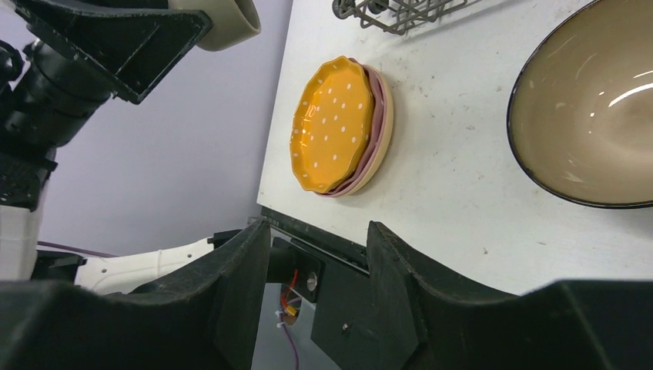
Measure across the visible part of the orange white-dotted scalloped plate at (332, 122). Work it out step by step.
Physical size ~ 18.8 cm
Opposite edges: (314, 191), (348, 60)
Size in the image = sqrt((348 - 314)**2 + (191 - 60)**2) = 135 px
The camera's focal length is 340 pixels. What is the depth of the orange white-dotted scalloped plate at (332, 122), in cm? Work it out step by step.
Depth = focal length * physical size / size in the image = 340 * 18.8 / 135 = 47.3 cm
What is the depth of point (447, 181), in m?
0.355
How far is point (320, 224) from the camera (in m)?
0.565
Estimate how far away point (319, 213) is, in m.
0.578
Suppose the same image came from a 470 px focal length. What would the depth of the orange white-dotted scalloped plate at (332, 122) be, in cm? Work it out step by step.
Depth = focal length * physical size / size in the image = 470 * 18.8 / 135 = 65.5 cm
